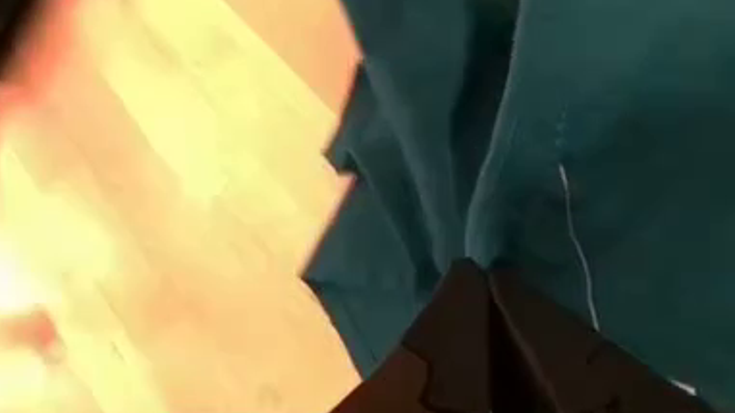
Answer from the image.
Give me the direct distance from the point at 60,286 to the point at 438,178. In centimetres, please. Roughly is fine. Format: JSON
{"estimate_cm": 30}
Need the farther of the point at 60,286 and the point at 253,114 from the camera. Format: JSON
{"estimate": "point at 60,286"}
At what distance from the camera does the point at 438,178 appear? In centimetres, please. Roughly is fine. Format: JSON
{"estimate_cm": 22}
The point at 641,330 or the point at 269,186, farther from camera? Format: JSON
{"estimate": "point at 269,186"}
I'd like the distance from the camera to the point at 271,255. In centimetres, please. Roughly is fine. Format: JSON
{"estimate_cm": 33}
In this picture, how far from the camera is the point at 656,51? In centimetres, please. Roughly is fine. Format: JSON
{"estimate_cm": 20}
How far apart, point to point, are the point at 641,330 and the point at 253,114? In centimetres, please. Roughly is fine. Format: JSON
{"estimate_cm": 22}
